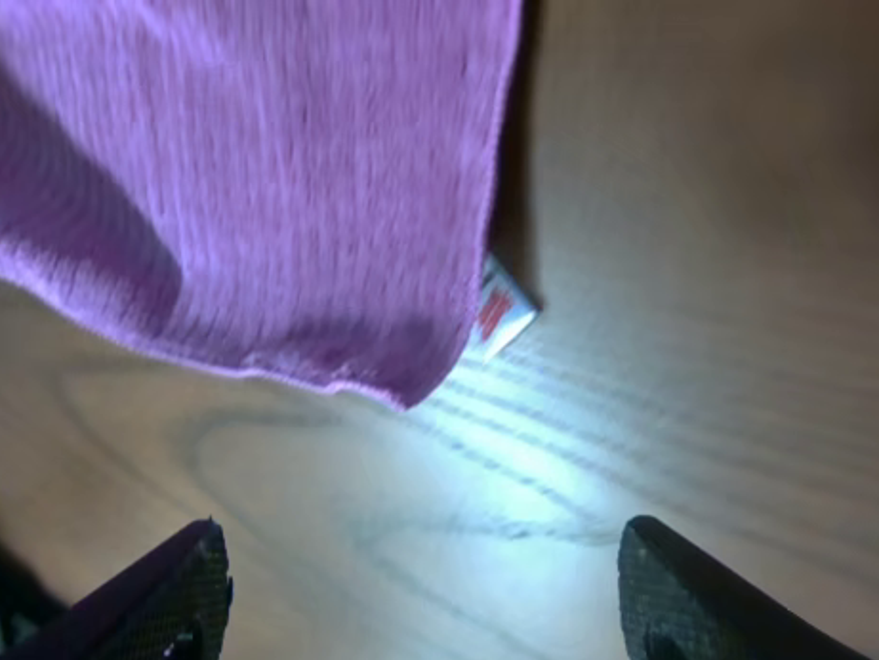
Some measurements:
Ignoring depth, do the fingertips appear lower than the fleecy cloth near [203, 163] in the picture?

yes

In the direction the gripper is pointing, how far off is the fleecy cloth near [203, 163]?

about 15.3 centimeters

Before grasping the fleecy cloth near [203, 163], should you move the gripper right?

no

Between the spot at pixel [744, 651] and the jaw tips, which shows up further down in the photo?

the spot at pixel [744, 651]

